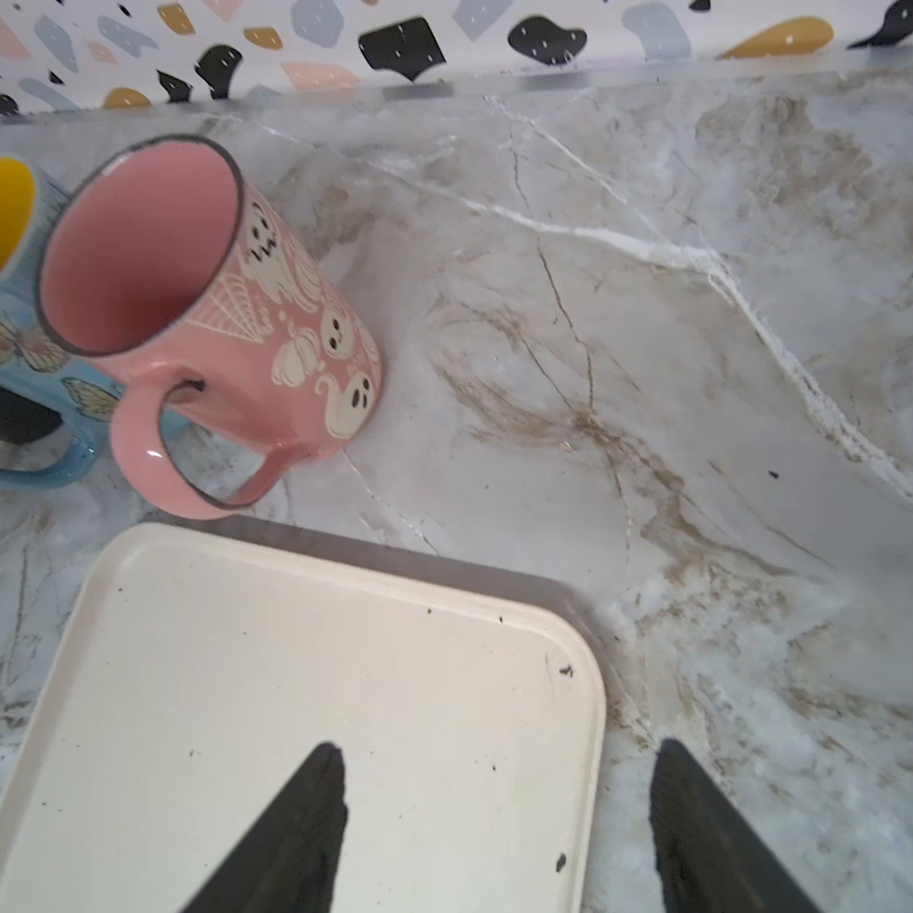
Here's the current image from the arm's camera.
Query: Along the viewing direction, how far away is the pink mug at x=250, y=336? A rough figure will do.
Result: 19 centimetres
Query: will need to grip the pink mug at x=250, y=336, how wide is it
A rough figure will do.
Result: 8 centimetres
